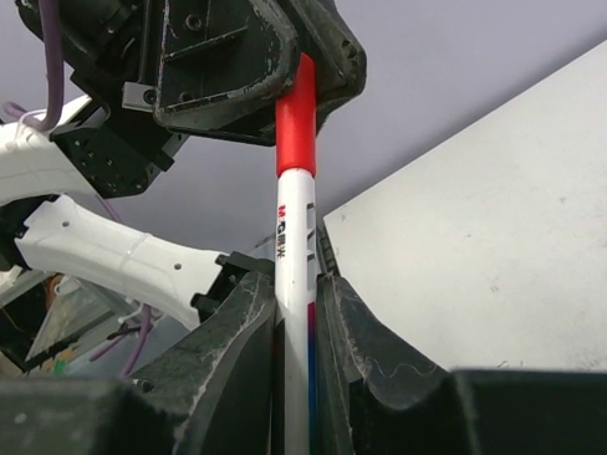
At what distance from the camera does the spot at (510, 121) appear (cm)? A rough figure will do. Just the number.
68
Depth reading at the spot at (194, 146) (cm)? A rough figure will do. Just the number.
72
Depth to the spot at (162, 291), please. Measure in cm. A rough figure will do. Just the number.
48
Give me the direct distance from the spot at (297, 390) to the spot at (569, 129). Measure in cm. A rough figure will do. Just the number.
59
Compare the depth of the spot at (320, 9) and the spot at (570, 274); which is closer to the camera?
spot at (320, 9)
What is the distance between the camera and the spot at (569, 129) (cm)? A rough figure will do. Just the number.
60
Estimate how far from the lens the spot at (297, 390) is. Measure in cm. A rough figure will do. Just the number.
12
